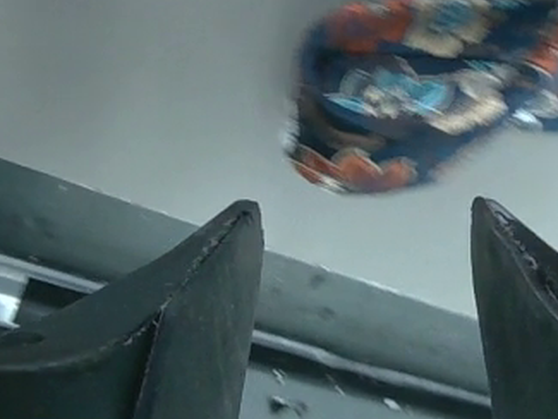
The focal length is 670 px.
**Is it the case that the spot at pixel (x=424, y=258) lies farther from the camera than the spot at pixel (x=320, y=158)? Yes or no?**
yes

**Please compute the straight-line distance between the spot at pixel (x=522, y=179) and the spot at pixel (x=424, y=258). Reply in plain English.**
Going straight from the spot at pixel (x=522, y=179) to the spot at pixel (x=424, y=258) covers 0.041 metres.

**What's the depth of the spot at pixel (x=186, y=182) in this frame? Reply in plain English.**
In this image, the depth of the spot at pixel (x=186, y=182) is roughly 0.196 metres.

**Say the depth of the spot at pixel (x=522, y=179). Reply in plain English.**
In camera coordinates, the spot at pixel (x=522, y=179) has a depth of 0.210 metres.

